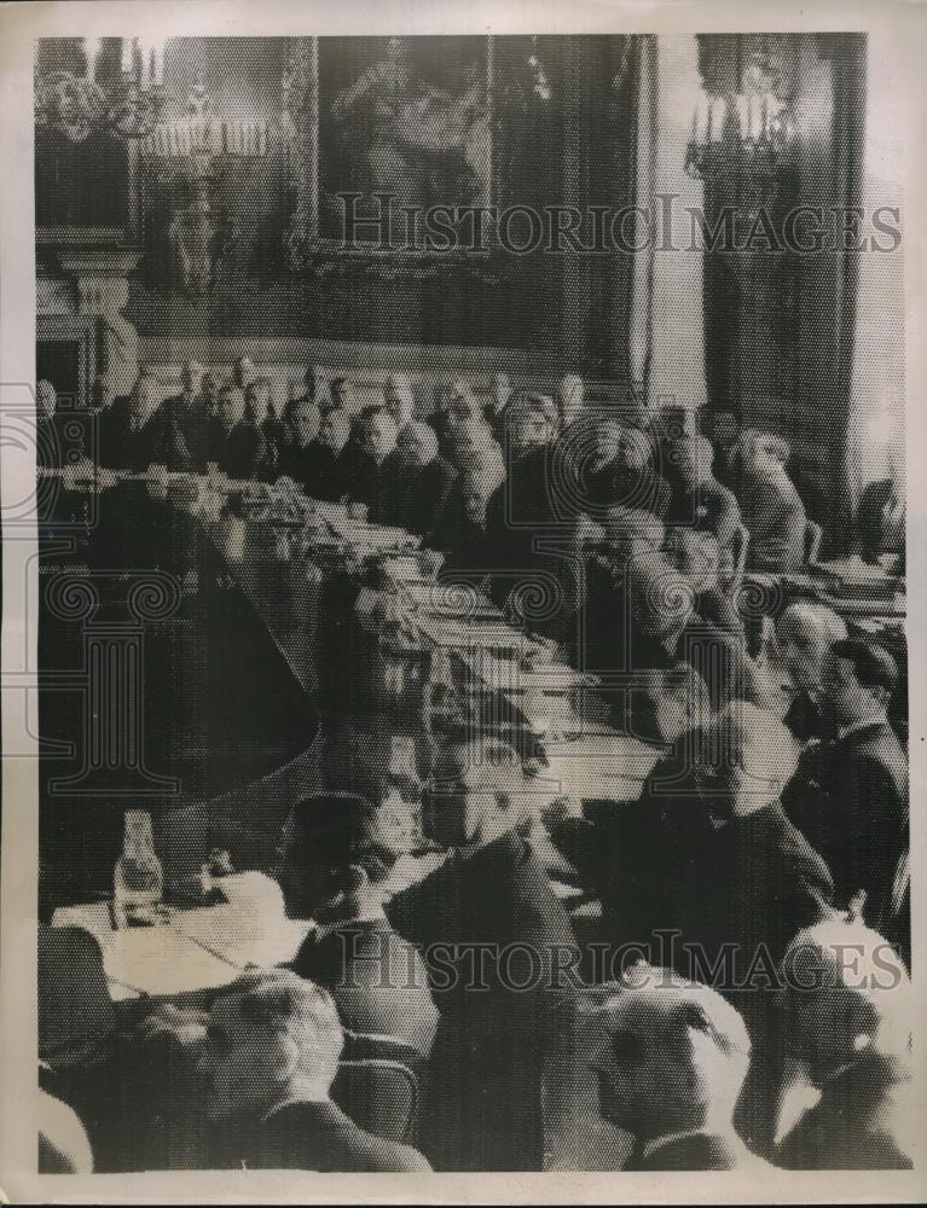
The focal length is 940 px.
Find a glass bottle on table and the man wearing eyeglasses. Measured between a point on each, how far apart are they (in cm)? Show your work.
Glass bottle on table: at (137, 871), depth ~ 206.8 cm
Man wearing eyeglasses: at (488, 965), depth ~ 205.5 cm
Offset across the image ~ 79.6 cm
Depth offset = 206.8 - 205.5 = 1.3 cm
Distance = sqrt(offset across the image**2 + depth offset**2) = sqrt(79.6**2 + 1.3**2) = 79.6 cm
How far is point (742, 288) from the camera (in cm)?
209.2
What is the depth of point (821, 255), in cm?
209.5
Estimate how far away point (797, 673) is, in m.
2.08
